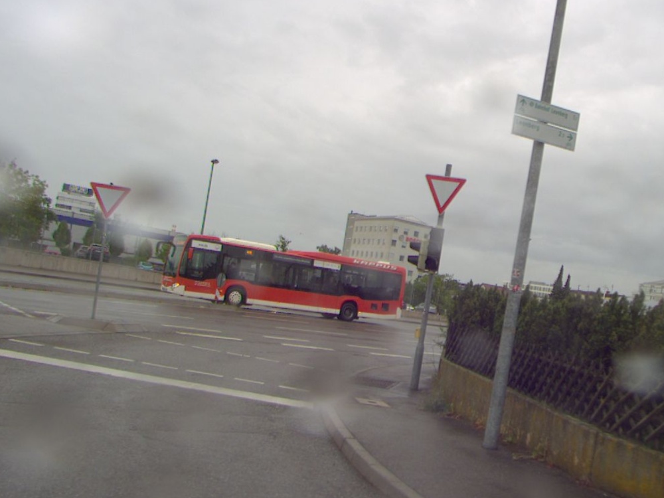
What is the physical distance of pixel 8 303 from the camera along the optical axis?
18.9 metres

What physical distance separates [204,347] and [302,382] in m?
3.89

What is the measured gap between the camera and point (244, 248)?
104ft

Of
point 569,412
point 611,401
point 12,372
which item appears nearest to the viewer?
point 611,401

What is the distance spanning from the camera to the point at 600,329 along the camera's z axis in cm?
633

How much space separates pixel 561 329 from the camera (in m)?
7.53

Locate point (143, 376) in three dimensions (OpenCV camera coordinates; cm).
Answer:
(-259, 173, 971)

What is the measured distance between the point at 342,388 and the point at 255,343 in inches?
263

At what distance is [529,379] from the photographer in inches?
287

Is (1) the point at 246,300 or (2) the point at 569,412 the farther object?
(1) the point at 246,300

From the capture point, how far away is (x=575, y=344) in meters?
7.20

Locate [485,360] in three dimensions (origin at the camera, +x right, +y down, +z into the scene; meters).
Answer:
(2.12, 1.49, 8.85)

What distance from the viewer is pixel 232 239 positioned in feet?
104

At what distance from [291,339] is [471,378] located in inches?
464

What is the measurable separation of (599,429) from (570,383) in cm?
147

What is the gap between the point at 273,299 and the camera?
32.2 metres

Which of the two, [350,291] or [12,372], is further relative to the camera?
[350,291]

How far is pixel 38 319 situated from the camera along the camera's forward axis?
15405mm

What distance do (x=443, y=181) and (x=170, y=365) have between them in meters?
5.84

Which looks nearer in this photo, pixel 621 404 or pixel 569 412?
pixel 621 404

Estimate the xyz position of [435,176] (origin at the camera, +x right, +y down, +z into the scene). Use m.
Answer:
(2.02, -1.37, 12.72)

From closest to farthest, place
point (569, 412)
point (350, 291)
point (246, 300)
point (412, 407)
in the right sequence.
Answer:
1. point (569, 412)
2. point (412, 407)
3. point (246, 300)
4. point (350, 291)

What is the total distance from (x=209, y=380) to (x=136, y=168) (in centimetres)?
677
